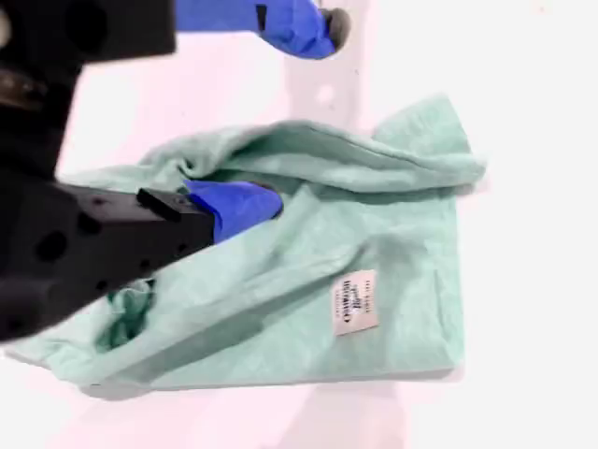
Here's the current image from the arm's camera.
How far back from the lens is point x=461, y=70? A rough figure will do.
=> Somewhere near 13 cm.
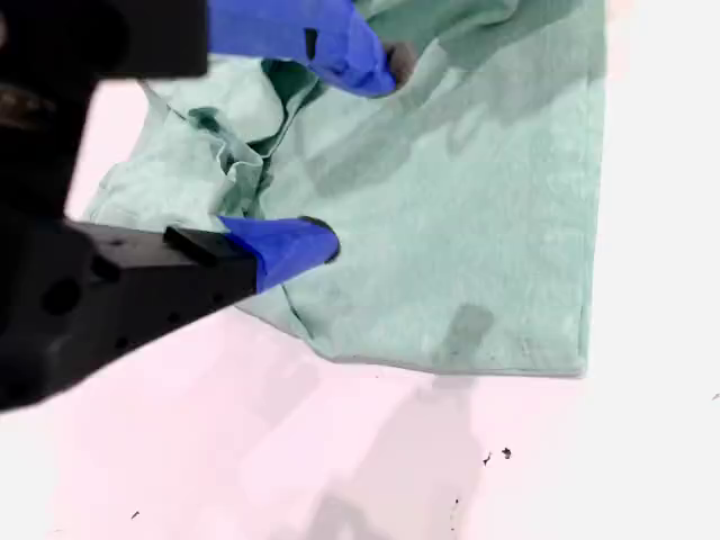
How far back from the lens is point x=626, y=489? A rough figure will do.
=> Somewhere near 12 cm.
